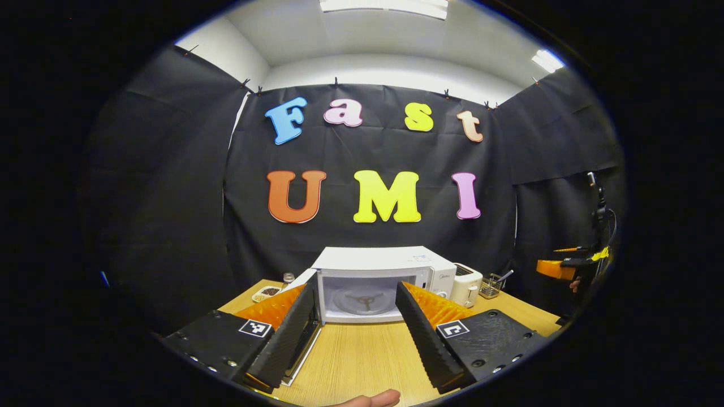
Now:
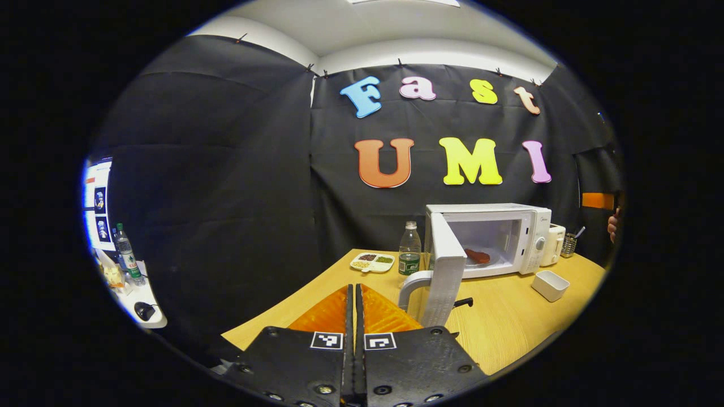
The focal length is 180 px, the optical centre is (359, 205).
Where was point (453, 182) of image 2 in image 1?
[364, 220]
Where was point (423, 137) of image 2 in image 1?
[338, 169]
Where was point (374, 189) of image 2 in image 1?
[282, 223]
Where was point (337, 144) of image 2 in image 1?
[252, 173]
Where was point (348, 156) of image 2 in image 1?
[260, 187]
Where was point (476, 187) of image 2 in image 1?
[390, 225]
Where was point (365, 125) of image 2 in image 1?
[281, 153]
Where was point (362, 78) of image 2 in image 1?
[291, 99]
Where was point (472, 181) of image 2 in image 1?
[385, 218]
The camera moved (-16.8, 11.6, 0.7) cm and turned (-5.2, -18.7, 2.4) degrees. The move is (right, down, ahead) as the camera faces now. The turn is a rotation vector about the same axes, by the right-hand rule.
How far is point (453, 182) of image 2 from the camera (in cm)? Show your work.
In image 1: (364, 220)
Lens distortion: too large to triangulate
Depth by eye ≈ 79.2 cm
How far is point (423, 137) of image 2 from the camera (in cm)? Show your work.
In image 1: (338, 169)
Lens distortion: too large to triangulate
Depth by eye ≈ 82.7 cm
